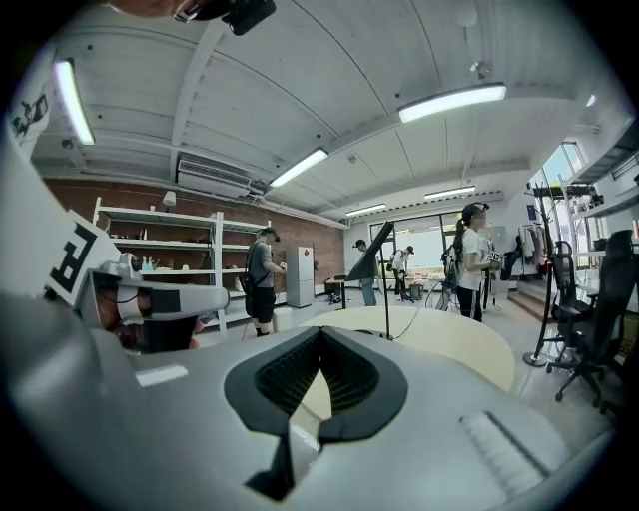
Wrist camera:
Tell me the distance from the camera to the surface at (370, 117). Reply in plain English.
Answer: The depth is 4.4 feet.
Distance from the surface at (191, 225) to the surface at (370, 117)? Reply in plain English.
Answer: Approximately 10.0 feet.
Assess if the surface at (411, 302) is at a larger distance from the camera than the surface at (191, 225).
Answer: yes
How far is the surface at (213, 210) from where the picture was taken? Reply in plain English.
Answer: Roughly 8.0 feet from the viewpoint.
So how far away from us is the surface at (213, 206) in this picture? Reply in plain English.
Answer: Estimated at 8.0 feet.
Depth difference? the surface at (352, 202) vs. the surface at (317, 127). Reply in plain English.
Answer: The gap is 6.7 feet.
